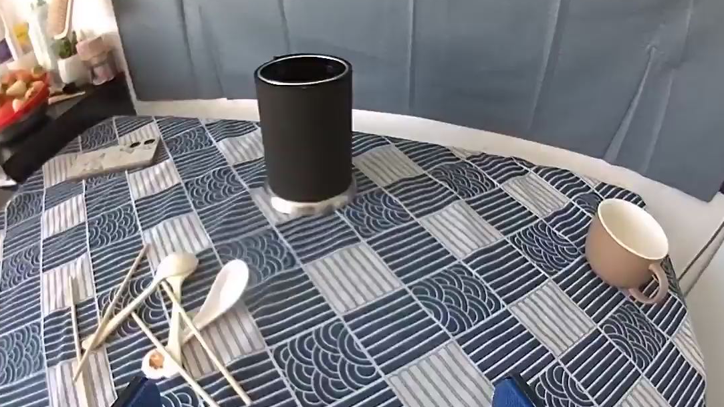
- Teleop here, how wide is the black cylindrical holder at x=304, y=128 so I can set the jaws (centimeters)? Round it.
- Roughly 10 cm
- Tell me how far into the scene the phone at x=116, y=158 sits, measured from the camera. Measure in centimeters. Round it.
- Roughly 59 cm
